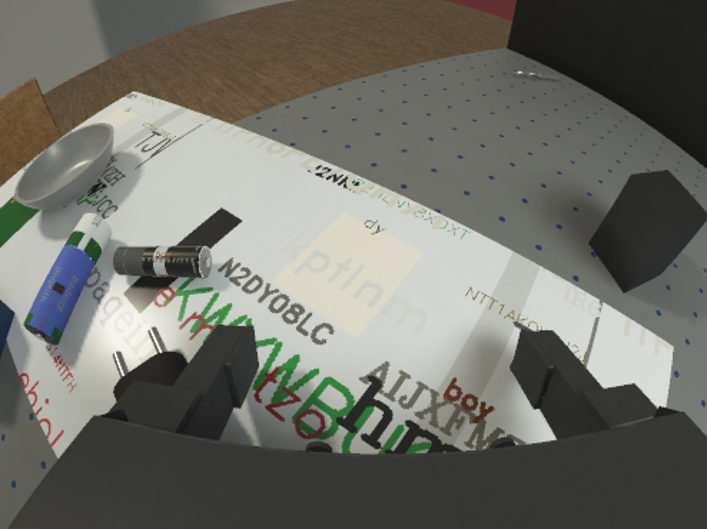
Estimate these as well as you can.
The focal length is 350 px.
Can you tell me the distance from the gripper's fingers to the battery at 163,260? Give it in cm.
About 10.5 cm
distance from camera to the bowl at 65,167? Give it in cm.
About 20.3 cm
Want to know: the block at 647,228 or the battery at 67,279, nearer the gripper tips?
The block
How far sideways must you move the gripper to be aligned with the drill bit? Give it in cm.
18.1 cm right
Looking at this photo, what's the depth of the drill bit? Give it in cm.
About 31.4 cm
